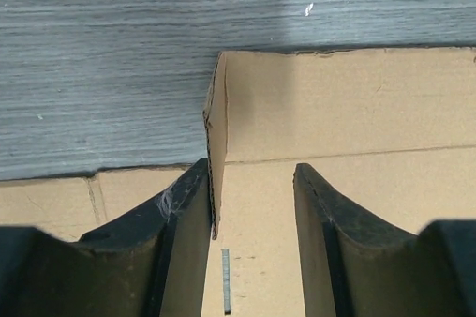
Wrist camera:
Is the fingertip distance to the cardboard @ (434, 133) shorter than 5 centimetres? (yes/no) No.
